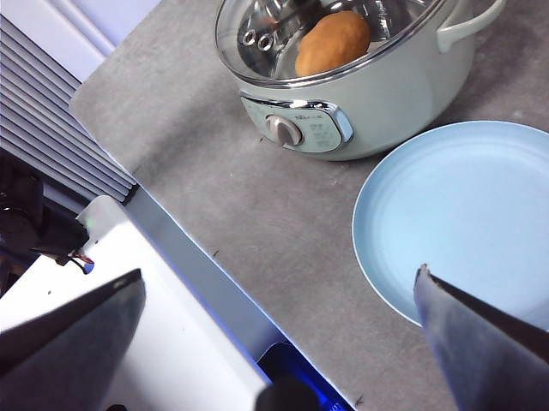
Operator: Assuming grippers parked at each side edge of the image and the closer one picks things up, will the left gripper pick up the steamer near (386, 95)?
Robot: no
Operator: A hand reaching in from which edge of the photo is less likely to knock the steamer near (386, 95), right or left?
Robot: left
